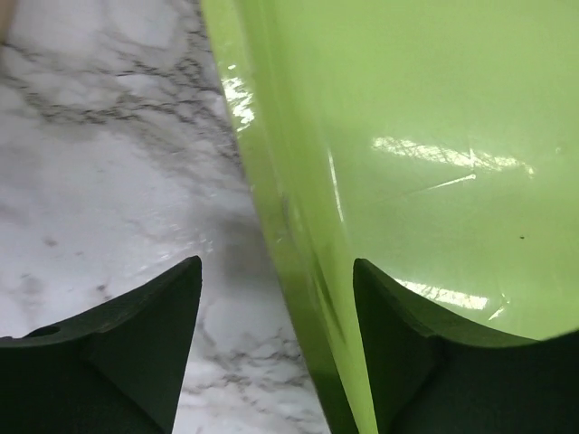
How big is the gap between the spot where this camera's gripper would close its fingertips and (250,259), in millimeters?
34

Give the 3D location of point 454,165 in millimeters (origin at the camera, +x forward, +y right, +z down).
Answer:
(169, 78, -27)

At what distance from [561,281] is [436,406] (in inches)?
6.39

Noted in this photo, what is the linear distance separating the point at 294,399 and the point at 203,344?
0.197 ft

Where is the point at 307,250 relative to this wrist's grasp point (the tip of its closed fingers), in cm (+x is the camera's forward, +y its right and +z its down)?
(2.5, 1.4, -0.4)

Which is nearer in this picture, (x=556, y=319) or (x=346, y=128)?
(x=346, y=128)

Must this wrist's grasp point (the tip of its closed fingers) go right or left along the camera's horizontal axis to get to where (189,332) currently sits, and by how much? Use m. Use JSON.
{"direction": "left", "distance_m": 0.032}

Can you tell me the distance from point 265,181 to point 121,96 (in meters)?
0.076

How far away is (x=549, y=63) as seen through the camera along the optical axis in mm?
161

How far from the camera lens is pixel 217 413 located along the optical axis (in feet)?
0.645

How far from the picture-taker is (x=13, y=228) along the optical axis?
171mm

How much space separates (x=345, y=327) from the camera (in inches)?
7.21

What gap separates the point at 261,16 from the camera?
0.153m

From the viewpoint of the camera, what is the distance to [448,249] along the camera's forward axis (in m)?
0.177

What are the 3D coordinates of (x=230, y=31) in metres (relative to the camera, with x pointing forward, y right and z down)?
(0.154, -0.027, -0.083)

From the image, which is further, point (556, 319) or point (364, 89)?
point (556, 319)

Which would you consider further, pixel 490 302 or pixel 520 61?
pixel 490 302

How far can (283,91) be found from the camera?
15.9 centimetres

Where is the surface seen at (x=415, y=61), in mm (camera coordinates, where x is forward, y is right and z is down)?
(159, 56, -72)

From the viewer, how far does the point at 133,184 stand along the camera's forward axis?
0.555 feet

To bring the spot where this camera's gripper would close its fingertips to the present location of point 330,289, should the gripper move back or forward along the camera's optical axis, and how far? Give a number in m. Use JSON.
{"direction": "forward", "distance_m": 0.030}

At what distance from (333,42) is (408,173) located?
68 mm

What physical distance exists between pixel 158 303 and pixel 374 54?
136 millimetres

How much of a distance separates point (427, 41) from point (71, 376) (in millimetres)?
175

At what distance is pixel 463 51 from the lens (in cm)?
15.8
